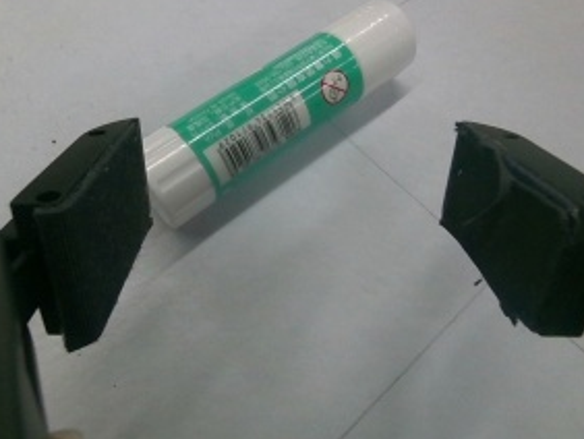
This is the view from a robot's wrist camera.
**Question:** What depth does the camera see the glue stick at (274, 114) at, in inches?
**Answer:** Roughly 4.9 inches.

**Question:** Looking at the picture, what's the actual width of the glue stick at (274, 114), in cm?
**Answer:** Roughly 2.3 centimetres.

